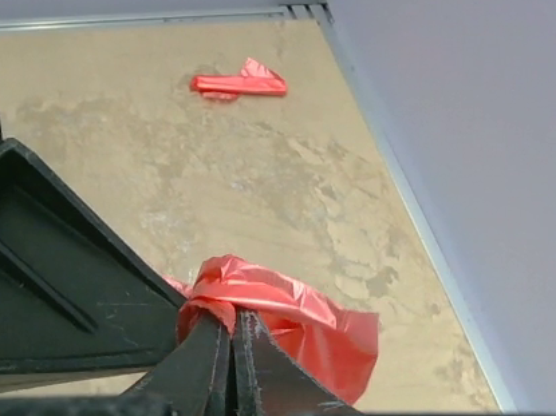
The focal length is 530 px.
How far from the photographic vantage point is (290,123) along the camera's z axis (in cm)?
68.3

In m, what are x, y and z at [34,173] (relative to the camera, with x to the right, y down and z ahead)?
(-0.065, -0.009, 0.137)

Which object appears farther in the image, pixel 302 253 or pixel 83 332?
pixel 302 253

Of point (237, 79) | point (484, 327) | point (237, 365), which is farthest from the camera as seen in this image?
point (237, 79)

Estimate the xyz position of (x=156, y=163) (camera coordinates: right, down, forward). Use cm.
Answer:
(-13.8, -4.9, 59.3)

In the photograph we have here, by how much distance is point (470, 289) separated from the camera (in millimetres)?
643

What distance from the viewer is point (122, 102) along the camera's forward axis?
2.027 ft

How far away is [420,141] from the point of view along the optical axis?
2.284 feet

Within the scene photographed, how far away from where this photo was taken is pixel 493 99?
590 mm

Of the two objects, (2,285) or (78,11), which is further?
(78,11)

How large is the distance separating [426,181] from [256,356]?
629 mm

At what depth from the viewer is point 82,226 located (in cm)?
14.3

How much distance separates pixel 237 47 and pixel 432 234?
1.155 ft

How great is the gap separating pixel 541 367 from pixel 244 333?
0.567 m

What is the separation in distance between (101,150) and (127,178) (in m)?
0.045

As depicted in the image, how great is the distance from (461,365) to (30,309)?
55.7 centimetres

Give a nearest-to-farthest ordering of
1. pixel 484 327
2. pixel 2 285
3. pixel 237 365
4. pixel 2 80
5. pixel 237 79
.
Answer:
pixel 237 365 < pixel 2 285 < pixel 2 80 < pixel 484 327 < pixel 237 79

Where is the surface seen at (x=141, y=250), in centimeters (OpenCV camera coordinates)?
(-14.2, 4.5, 53.7)

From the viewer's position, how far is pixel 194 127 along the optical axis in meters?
0.633

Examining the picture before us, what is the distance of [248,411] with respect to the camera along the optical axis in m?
0.073

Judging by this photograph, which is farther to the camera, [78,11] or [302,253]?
[78,11]

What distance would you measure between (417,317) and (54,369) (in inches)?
20.96

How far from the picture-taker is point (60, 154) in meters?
0.560
